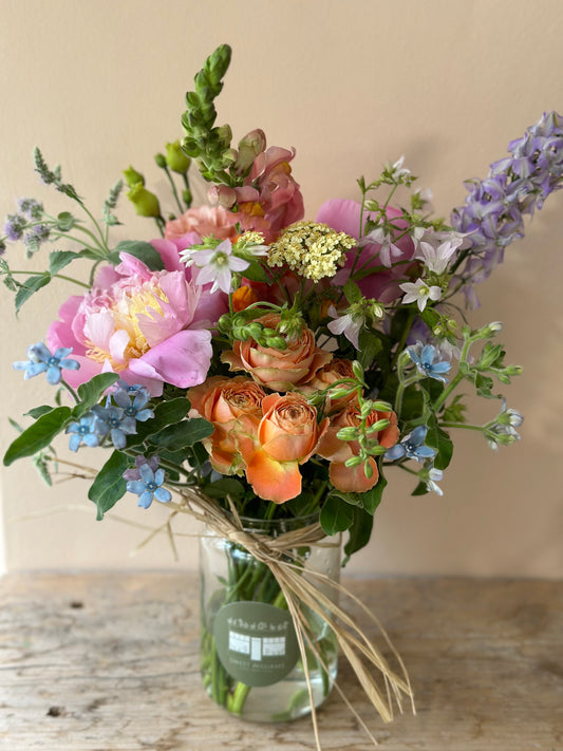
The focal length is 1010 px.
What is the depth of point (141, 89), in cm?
88.6
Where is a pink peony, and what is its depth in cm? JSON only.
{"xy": [135, 329], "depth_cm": 70.8}
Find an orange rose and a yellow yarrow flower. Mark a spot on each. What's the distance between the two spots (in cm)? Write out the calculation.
Orange rose: at (282, 446), depth ≈ 67.7 cm
Yellow yarrow flower: at (311, 249), depth ≈ 69.8 cm
Difference across the image ≈ 13.6 cm
Depth difference = 69.8 - 67.7 = 2.1 cm
Distance = sqrt(difference across the image^2 + depth difference^2) = sqrt(13.6^2 + 2.1^2) = 13.8 cm
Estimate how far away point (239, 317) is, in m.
0.693
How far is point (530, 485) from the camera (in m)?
1.031
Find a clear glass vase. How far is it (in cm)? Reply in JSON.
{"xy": [263, 629], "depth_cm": 83.0}
